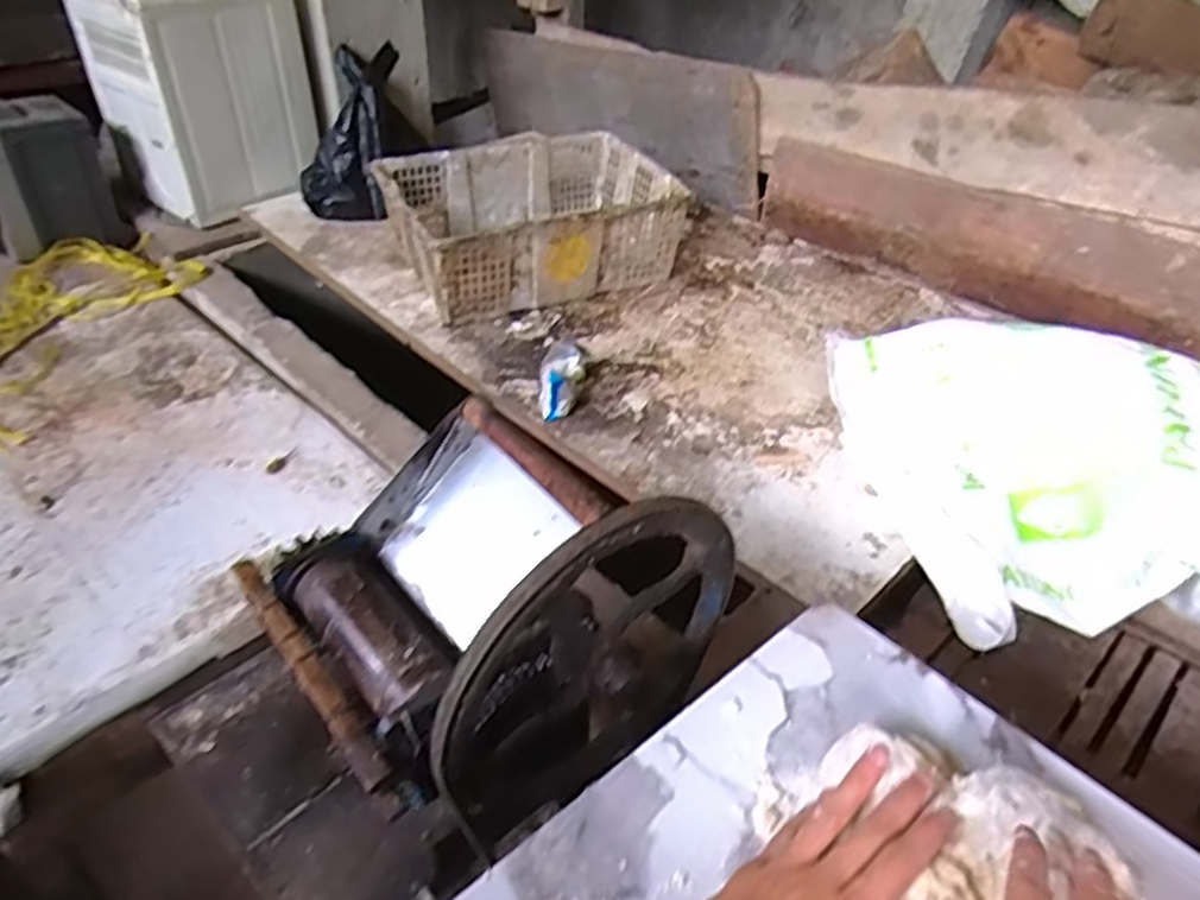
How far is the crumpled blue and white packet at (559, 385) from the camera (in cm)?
113.6
